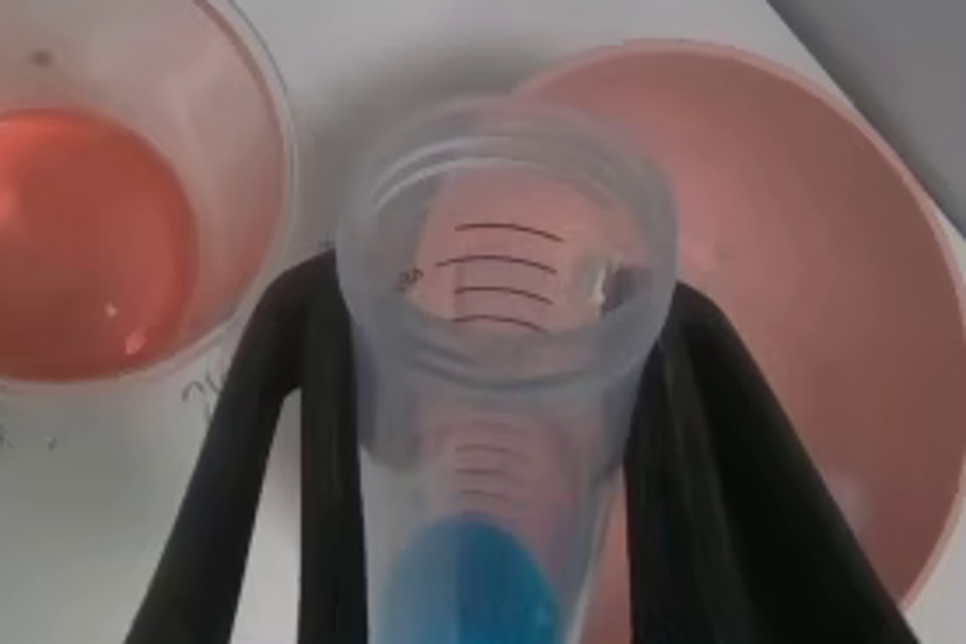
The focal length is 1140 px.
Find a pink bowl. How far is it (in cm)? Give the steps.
Position in the image: (813, 253)
Opposite edges: (651, 44), (965, 473)
Size in pixels = sqrt((965 - 651)**2 + (473 - 44)**2) = 532 px
Physical size ~ 12.7 cm
Depth = focal length * physical size / size in pixels = 1140 * 12.7 / 532 = 27.2 cm
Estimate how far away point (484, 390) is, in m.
0.105
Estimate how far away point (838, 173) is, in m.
0.278
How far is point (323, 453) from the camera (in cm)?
10.1
